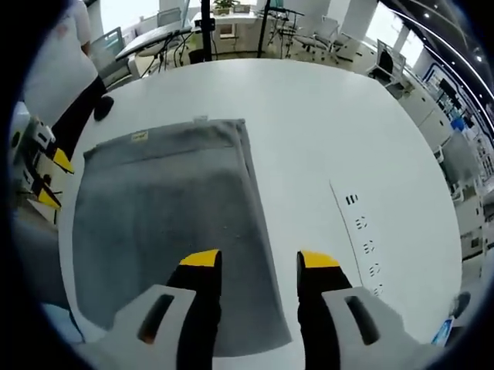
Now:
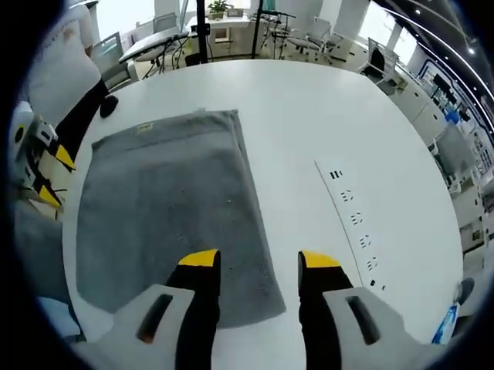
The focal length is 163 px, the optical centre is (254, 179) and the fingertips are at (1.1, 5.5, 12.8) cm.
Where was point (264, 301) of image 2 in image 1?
[269, 331]
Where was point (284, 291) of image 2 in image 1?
[290, 321]
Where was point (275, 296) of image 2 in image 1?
[281, 326]
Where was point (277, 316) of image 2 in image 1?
[282, 346]
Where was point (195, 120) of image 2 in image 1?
[196, 130]
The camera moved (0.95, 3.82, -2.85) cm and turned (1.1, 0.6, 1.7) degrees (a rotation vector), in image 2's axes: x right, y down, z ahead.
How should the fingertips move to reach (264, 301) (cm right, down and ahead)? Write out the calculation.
Match in image 1: (269, 331)
Lens distortion: too large to triangulate
Depth by eye ≈ 16.0 cm
Right of the camera ≈ 1.2 cm
Down from the camera ≈ 15.2 cm
From the fingertips = (right, down, depth) - fingertips = (1.2, 15.2, 16.0) - (1.1, 5.5, 12.8) = (0.1, 9.7, 3.2) cm
If I closed now, would that point be between the fingertips? no
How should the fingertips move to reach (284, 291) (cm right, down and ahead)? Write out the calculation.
Match in image 1: (290, 321)
Lens distortion: too large to triangulate
Depth by eye ≈ 16.8 cm
Right of the camera ≈ 3.8 cm
Down from the camera ≈ 14.2 cm
From the fingertips = (right, down, depth) - fingertips = (3.8, 14.2, 16.8) - (1.1, 5.5, 12.8) = (2.7, 8.7, 4.0) cm
If I closed now, would that point be between the fingertips? no
